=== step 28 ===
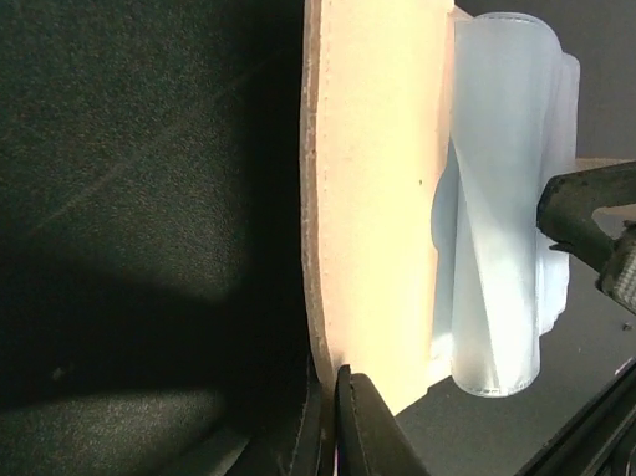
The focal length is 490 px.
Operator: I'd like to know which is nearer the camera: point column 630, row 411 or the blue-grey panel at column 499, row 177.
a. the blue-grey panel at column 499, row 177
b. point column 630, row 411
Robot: a
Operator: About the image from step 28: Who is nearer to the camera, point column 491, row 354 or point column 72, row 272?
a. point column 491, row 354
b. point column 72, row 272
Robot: b
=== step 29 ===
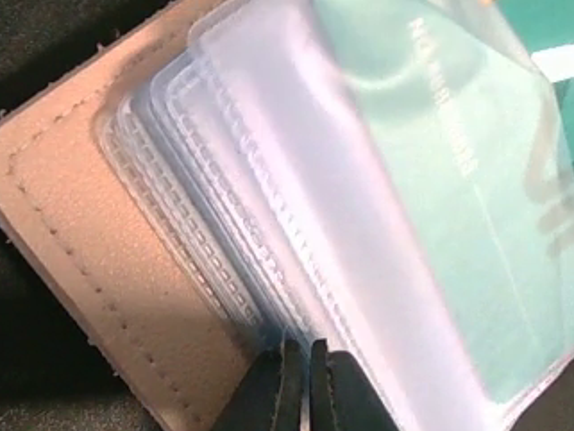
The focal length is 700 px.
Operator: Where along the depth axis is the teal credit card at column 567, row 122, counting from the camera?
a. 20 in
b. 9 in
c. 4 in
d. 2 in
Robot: c
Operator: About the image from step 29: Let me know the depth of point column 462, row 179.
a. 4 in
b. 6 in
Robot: a
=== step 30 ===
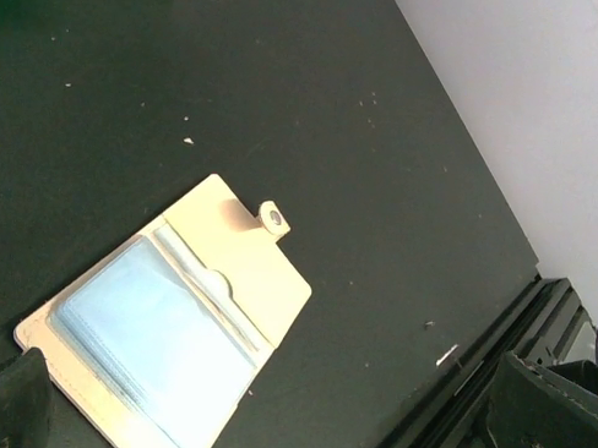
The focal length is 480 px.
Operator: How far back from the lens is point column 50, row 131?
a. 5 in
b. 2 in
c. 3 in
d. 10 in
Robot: d
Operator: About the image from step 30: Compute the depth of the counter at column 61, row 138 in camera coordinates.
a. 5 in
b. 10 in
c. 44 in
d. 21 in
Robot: b
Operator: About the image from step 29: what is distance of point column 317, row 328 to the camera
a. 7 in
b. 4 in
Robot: b
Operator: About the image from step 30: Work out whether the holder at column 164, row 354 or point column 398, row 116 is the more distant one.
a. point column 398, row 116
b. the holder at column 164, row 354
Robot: a
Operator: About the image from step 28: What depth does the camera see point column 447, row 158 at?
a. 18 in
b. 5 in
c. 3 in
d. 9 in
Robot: b
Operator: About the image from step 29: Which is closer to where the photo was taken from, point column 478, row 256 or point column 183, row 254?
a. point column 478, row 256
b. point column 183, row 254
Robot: b
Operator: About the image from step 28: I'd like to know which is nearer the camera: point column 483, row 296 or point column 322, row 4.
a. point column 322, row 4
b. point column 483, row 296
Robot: a
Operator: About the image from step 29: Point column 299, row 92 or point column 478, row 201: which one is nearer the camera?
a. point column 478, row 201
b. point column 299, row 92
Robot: b
